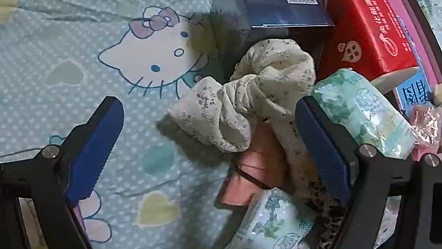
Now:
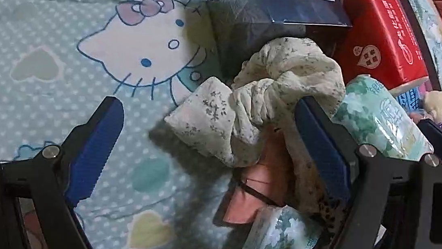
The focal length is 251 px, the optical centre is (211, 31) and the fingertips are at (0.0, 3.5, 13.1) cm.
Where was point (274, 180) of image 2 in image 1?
[267, 166]
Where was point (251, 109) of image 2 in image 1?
[235, 99]
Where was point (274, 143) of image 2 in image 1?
[268, 134]
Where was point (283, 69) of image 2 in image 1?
[263, 64]
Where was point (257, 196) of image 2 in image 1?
[252, 181]
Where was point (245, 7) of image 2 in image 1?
[234, 17]
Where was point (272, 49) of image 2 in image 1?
[257, 50]
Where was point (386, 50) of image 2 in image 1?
[366, 44]
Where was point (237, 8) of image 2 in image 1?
[229, 18]
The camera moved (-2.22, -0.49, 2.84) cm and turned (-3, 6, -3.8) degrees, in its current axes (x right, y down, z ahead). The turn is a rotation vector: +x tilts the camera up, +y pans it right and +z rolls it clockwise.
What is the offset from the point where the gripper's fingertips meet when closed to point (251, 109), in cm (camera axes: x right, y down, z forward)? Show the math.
Same point in image 1: (235, 99)
Lens distortion: small
Corrected for the turn = (235, 99) rotated by (3, -6, 3.8) degrees = (204, 85)
Parallax in x = 204 - 251 = -47 px
Pixels from centre = 204 - 211 = -7 px
Depth = (focal length * move right - pixels from centre * move ahead) / parallax = (251 * (-2.22) - (-7) * 2.84) / (-47) = (-557.22 - (-19.88)) / (-47) = -537.34 / (-47) = 11.4 cm
Right of the camera ~ 1.9 cm
Down from the camera ~ 3.7 cm
From the fingertips = (right, down, depth) - fingertips = (1.9, 3.7, 11.4) - (0.0, 3.5, 13.1) = (1.9, 0.2, -1.7) cm
Would closing now pinch that exact spot? yes
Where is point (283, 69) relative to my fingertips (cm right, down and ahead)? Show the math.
Same point in image 1: (263, 64)
Lens distortion: small
Corrected for the turn = (263, 64) rotated by (3, -6, 3.8) degrees = (234, 53)
Parallax in x = 234 - 283 = -49 px
Pixels from centre = 234 - 211 = 23 px
Depth = (focal length * move right - pixels from centre * move ahead) / parallax = (251 * (-2.22) - 23 * 2.84) / (-49) = (-557.22 - 65.32) / (-49) = -622.54 / (-49) = 12.7 cm
Right of the camera ~ 3.8 cm
Down from the camera ~ 2.0 cm
From the fingertips = (right, down, depth) - fingertips = (3.8, 2.0, 12.7) - (0.0, 3.5, 13.1) = (3.8, -1.5, -0.4) cm
Would closing now pinch that exact spot? maybe
